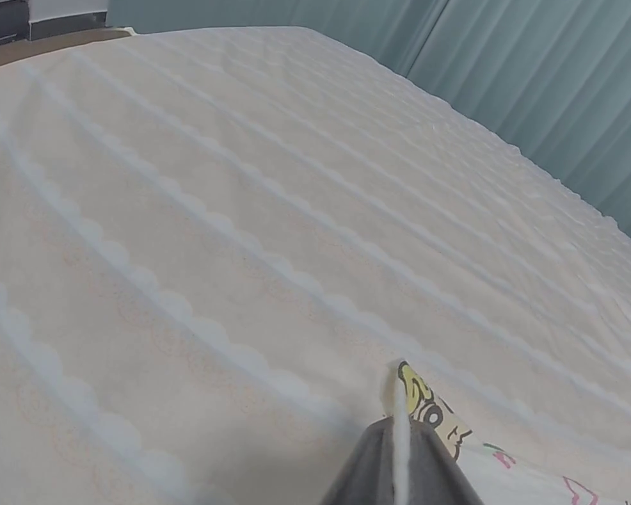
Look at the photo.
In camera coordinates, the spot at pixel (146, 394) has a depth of 0.17 meters.
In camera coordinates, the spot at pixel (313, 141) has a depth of 0.42 meters.
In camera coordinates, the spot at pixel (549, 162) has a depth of 1.07 meters.
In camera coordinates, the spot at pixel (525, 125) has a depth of 1.04 meters.
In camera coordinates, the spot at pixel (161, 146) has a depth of 0.31 meters.
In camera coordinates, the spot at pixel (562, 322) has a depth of 0.32 meters.
